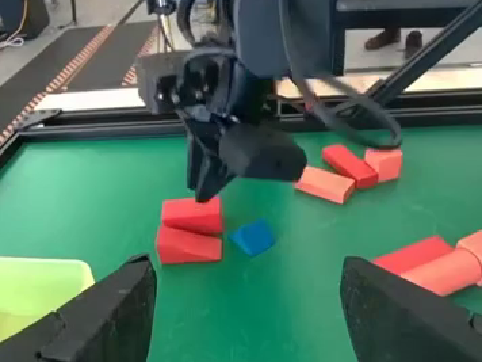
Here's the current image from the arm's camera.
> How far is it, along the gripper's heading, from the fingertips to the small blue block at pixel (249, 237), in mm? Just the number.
304
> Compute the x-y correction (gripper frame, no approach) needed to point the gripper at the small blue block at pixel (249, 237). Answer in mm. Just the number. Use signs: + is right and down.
[29, 132]
